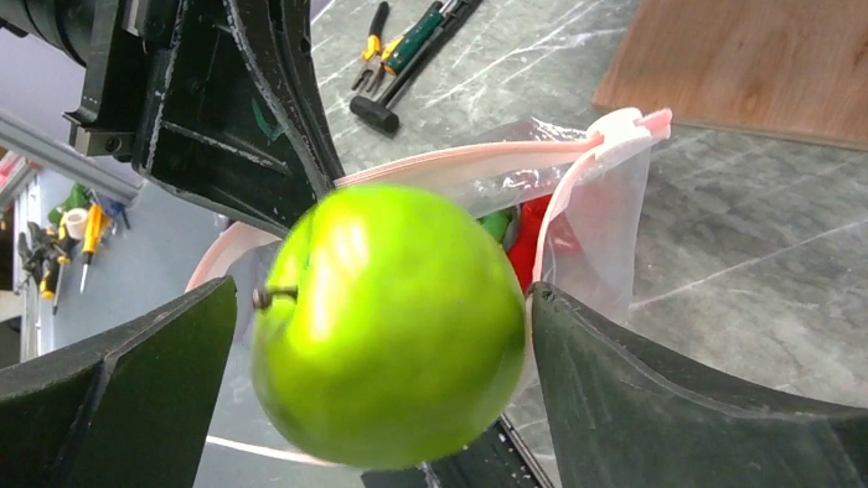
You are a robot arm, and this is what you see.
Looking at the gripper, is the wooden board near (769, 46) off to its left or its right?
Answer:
right
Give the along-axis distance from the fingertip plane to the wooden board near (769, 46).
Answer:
roughly 264 millimeters
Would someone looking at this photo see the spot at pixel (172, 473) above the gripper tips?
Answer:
no
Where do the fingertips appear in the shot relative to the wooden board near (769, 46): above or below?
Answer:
below
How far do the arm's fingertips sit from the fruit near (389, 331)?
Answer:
roughly 29 millimeters
